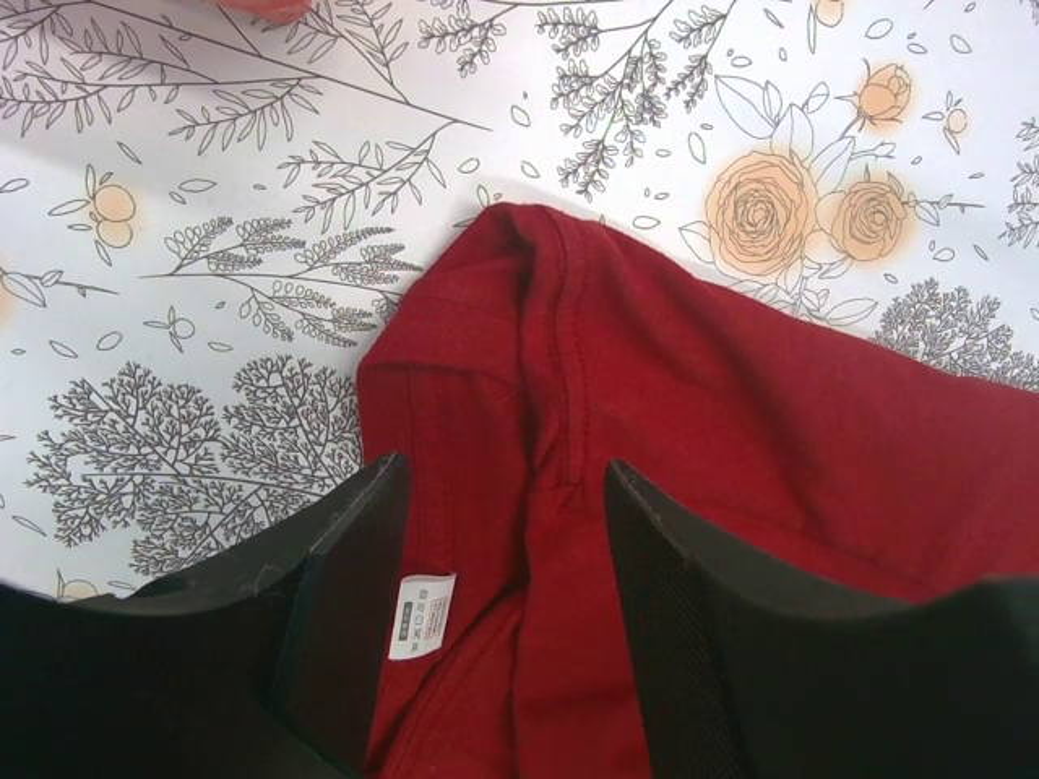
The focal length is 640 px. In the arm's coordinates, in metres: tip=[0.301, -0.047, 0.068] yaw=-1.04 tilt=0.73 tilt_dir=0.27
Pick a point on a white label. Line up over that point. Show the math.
White label: at (424, 601)
Spot straight below the gripper: (470, 429)
Error right in the image ≈ -0.015 m
Error up in the image ≈ -0.054 m
Image right, in the arm's axes = (cos(yaw), sin(yaw)) = (cos(-1.04), sin(-1.04)) = (0.506, -0.862)
Image up, in the arm's axes = (-sin(yaw), cos(yaw)) = (0.862, 0.506)
Move = error right × image right + error up × image up = -0.015 × (0.506, -0.862) + (-0.054) × (0.862, 0.506) = (-0.054, -0.014) m
New position = tip + move = (0.301, -0.047) + (-0.054, -0.014) = (0.247, -0.061) m
Distance to move = √((-0.054)² + (-0.014)²) = 0.056 m
Lined up already (within 0.02 m)? 0.056 ≥ 0.02, so no
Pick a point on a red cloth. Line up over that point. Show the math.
Red cloth: at (554, 349)
Spot straight below the gripper: (470, 429)
Error right in the image ≈ 0.024 m
Error up in the image ≈ 0.024 m
Image right, in the arm's axes = (cos(yaw), sin(yaw)) = (cos(-1.04), sin(-1.04)) = (0.506, -0.862)
Image up, in the arm's axes = (-sin(yaw), cos(yaw)) = (0.862, 0.506)
Move = error right × image right + error up × image up = 0.024 × (0.506, -0.862) + 0.024 × (0.862, 0.506) = (0.033, -0.009) m
New position = tip + move = (0.301, -0.047) + (0.033, -0.009) = (0.334, -0.056) m
Distance to move = √(0.033² + (-0.009)²) = 0.034 m
Lined up already (within 0.02 m)? 0.034 ≥ 0.02, so no
